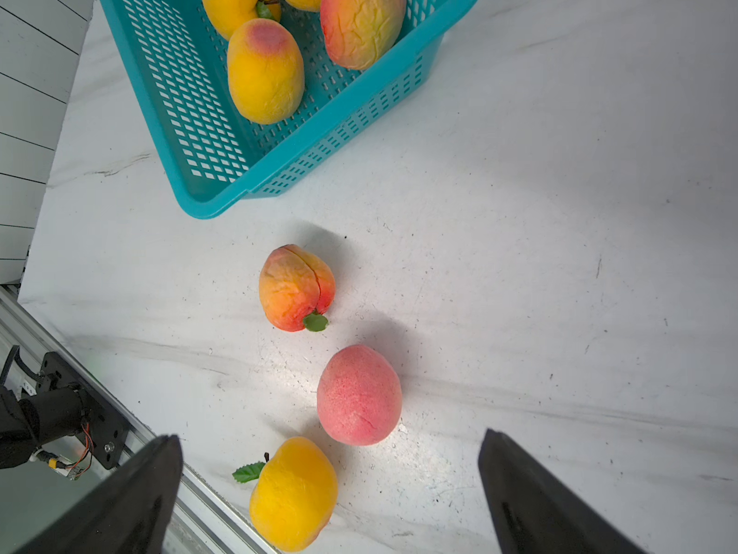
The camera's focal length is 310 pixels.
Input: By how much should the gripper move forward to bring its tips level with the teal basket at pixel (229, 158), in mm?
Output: 276 millimeters.
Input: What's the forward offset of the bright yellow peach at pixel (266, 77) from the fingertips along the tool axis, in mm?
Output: 256 millimeters.
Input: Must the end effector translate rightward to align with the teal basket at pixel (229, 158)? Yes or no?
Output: No.
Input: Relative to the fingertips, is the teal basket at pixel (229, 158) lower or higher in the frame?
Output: Higher.
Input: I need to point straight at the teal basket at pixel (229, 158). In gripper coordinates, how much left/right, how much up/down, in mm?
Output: Left by 105 millimeters and up by 45 millimeters.
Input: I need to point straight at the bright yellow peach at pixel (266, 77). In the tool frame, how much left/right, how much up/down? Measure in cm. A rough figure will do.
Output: Left by 6 centimeters and up by 11 centimeters.
